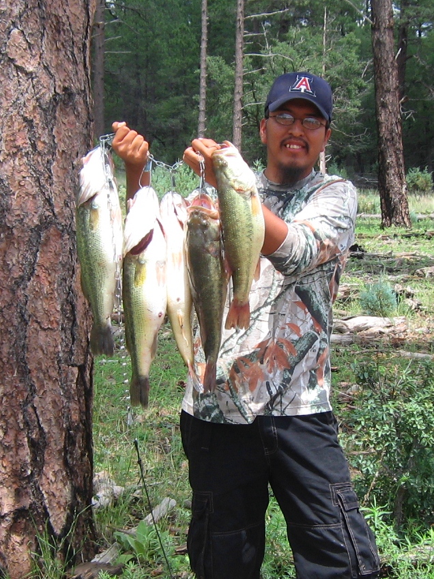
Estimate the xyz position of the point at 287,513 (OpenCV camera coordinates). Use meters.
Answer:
(0.27, 0.87, 2.41)

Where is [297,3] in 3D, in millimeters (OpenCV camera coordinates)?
(4596, -16370, 35812)

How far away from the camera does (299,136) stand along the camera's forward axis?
2.38 meters

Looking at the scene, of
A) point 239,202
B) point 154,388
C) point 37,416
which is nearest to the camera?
point 239,202

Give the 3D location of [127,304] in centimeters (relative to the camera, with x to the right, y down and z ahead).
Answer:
(-26, 5, 184)

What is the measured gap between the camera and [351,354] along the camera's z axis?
5746 mm

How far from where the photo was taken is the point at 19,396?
281 centimetres

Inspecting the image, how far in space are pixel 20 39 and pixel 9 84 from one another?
0.66ft

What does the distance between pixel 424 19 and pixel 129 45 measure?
62.3 feet

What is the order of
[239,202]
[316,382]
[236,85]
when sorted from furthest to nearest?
[236,85] → [316,382] → [239,202]

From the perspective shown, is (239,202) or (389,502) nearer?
(239,202)

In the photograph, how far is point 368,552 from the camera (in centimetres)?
230

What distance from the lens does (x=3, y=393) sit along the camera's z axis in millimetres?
2781

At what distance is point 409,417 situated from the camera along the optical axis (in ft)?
10.6

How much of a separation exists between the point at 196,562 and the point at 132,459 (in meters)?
1.59

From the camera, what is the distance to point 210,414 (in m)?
2.40

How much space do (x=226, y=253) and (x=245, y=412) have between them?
811 millimetres

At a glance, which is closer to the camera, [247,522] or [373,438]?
[247,522]

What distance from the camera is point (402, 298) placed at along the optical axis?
7.28 meters

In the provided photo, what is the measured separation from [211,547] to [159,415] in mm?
2276

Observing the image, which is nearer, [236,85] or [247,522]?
[247,522]

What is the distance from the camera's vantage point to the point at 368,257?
32.9ft

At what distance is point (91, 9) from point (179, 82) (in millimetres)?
41532
